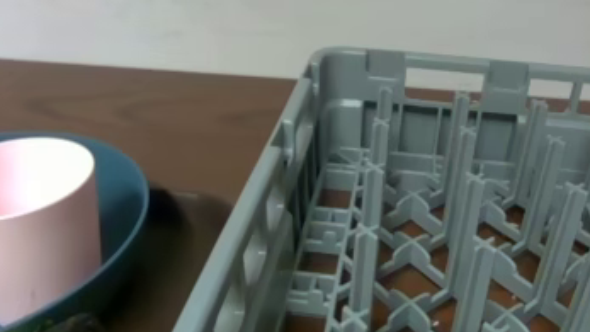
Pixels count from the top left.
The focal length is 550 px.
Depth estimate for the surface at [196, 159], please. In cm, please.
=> 47.4cm
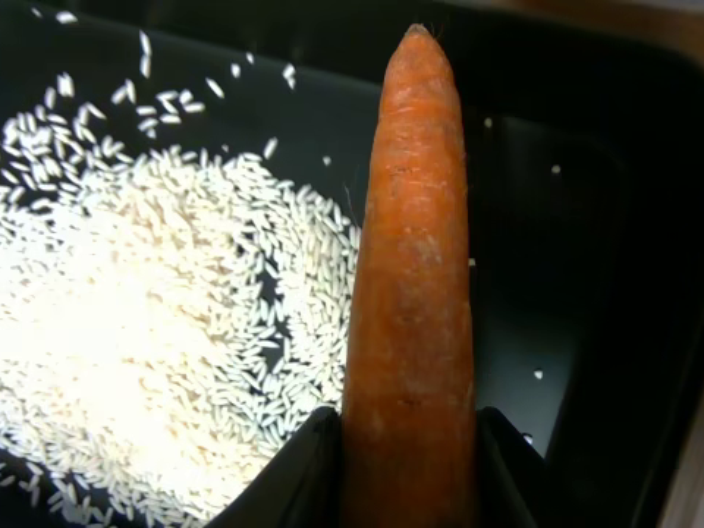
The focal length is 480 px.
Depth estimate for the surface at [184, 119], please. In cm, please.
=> 15.7cm
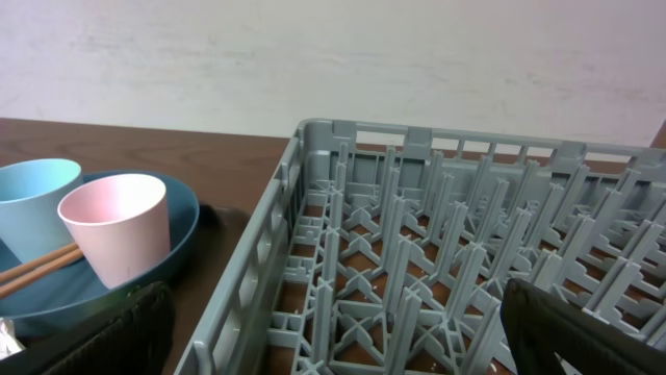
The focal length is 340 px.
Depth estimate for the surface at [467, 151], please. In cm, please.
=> 60.8cm
